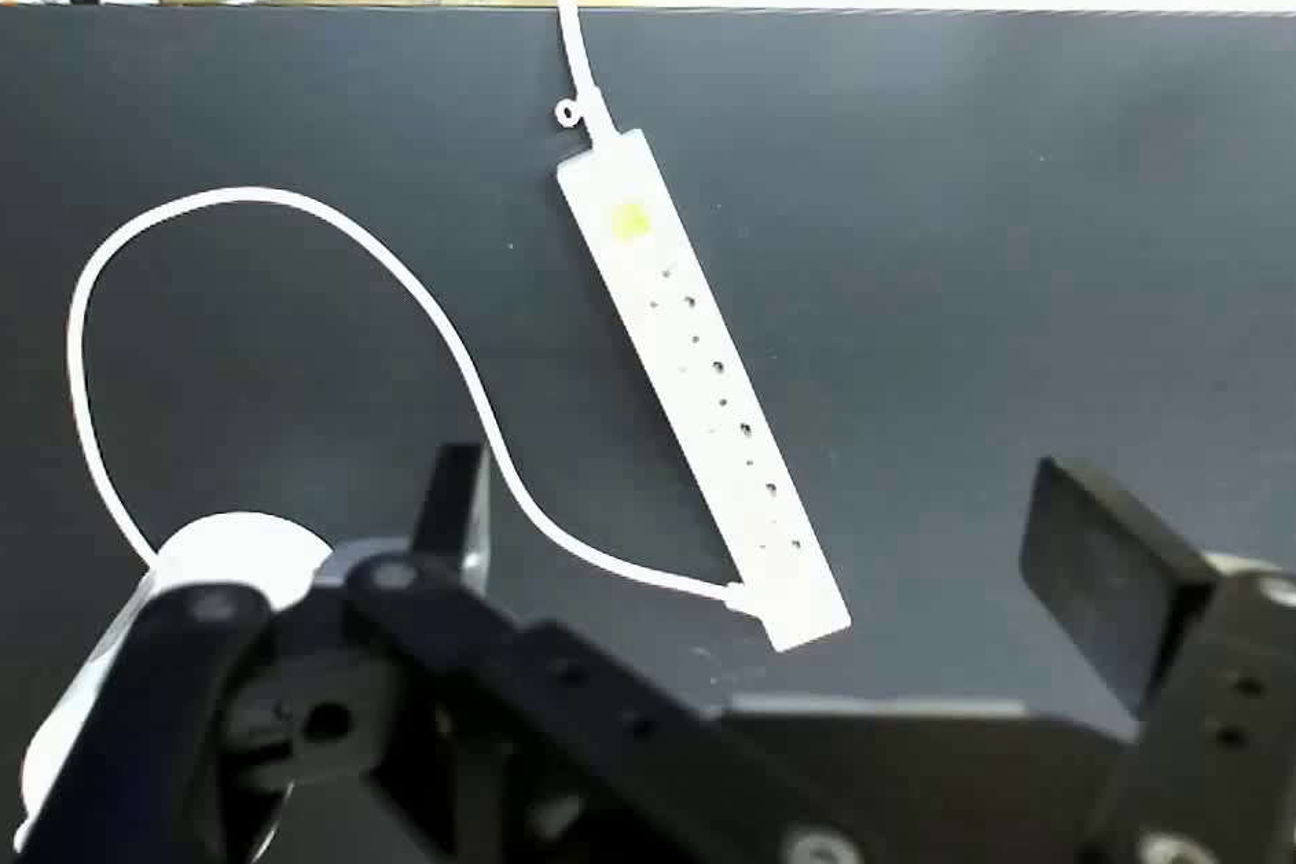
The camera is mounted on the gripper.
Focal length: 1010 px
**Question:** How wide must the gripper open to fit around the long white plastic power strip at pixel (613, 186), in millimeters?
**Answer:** 52mm

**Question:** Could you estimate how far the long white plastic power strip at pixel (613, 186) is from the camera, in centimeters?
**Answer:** 53.3cm

